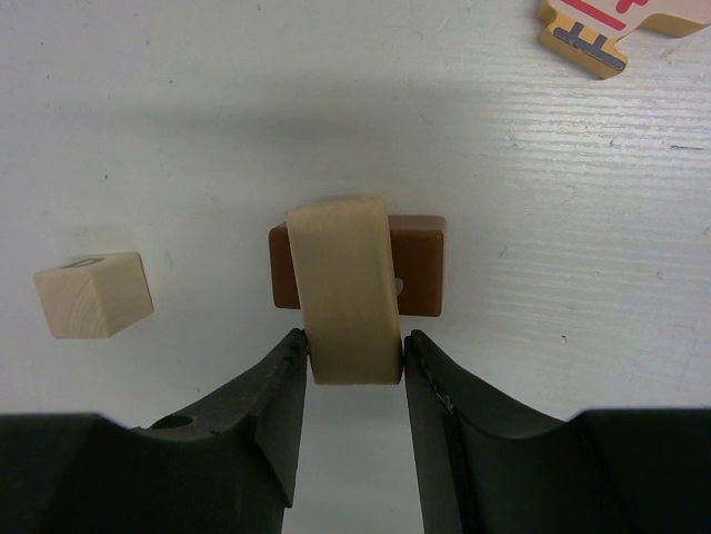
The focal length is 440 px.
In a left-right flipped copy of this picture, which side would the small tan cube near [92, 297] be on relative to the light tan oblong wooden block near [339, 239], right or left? right
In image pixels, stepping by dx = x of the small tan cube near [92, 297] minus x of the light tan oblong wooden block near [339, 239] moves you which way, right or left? left
